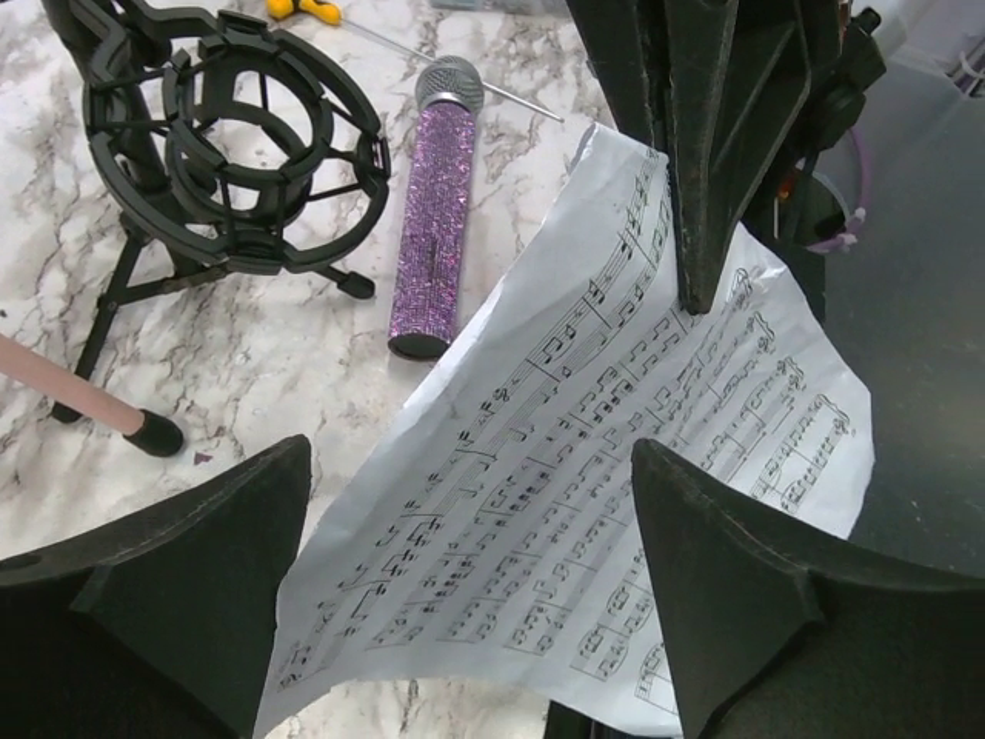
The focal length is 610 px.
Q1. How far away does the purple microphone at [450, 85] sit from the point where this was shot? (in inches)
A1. I'd estimate 16.7 in.

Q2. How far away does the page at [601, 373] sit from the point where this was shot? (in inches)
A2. I'd estimate 6.5 in.

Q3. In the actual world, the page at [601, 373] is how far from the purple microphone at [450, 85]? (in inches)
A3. About 13.2 in, straight-line.

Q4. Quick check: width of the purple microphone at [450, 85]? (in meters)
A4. About 0.039 m.

